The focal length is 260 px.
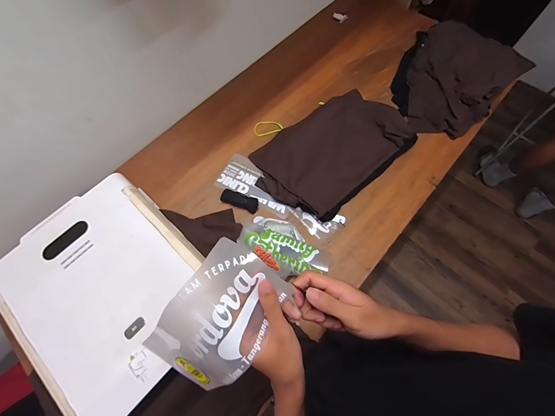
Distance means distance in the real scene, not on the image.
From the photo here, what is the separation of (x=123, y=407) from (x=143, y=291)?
223 mm

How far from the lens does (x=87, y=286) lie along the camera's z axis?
1.998ft

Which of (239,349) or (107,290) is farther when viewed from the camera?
(107,290)

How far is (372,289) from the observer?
1525mm

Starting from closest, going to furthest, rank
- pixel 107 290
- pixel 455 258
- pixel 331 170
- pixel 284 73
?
pixel 107 290 < pixel 331 170 < pixel 284 73 < pixel 455 258

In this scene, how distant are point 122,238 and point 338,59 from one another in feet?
3.751

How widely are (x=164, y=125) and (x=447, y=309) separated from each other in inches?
68.48

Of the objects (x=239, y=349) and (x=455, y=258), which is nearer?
(x=239, y=349)

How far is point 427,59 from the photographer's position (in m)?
1.031

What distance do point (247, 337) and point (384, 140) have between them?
0.864 meters

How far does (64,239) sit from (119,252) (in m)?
0.156

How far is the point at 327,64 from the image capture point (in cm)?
117.8

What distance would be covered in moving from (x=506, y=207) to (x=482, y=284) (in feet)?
1.983

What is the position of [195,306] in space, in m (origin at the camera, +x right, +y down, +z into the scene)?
(-0.085, 0.102, 0.266)

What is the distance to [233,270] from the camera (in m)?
0.281

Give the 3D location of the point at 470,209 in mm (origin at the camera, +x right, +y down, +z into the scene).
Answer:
(1271, 11, 1701)

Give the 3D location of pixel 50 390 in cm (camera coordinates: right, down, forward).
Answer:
(-47.5, 38.3, 54.0)

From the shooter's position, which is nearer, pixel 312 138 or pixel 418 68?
pixel 312 138

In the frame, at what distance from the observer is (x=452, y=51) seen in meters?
1.097

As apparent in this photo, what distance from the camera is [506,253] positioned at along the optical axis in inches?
62.88

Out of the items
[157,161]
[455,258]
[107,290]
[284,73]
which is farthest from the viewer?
[455,258]

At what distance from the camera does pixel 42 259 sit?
25.16 inches

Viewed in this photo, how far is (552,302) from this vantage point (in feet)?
4.707
